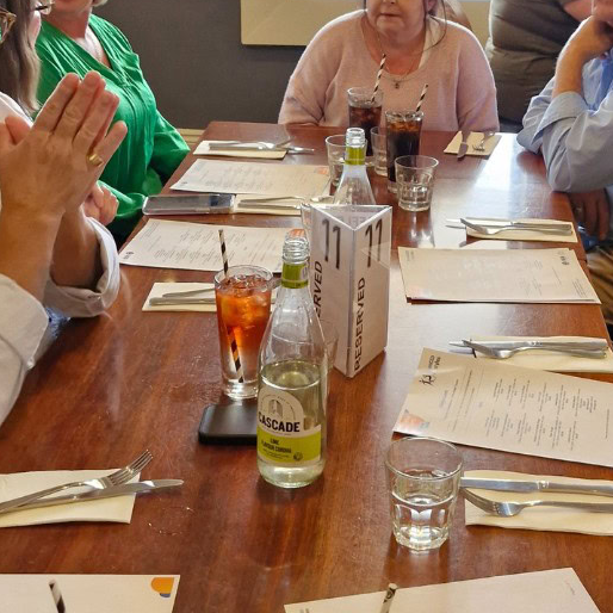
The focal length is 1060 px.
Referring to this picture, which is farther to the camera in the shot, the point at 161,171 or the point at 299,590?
the point at 161,171

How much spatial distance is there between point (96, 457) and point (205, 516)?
0.62 feet

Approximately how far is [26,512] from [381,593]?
0.40m

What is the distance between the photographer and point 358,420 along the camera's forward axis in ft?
4.43

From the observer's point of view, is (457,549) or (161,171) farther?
(161,171)

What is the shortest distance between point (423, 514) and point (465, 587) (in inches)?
3.8

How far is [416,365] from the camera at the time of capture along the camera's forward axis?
1.49 m

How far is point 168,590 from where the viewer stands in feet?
3.44

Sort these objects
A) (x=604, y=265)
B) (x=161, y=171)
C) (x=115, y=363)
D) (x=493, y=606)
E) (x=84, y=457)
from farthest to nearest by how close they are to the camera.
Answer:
1. (x=161, y=171)
2. (x=604, y=265)
3. (x=115, y=363)
4. (x=84, y=457)
5. (x=493, y=606)

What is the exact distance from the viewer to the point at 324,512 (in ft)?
3.82

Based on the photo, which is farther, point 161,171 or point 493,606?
point 161,171

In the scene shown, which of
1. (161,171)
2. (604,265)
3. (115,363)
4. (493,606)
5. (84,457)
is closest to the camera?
(493,606)

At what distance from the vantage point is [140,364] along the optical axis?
1.51 metres

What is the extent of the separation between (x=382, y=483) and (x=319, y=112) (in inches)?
73.2

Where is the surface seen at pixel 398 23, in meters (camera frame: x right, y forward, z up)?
(0.25, 2.82, 0.77)

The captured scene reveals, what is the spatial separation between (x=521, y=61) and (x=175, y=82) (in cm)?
163

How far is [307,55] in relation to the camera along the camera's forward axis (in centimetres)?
291

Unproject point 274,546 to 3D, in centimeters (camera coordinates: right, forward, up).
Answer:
(-3, 111, -24)

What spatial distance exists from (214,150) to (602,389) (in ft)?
4.47

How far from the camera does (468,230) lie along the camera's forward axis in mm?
2016

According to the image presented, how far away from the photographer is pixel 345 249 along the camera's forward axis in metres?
1.38

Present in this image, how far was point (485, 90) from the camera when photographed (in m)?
2.93

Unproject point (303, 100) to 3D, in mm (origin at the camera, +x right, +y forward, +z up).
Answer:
(-8, 2885, 567)
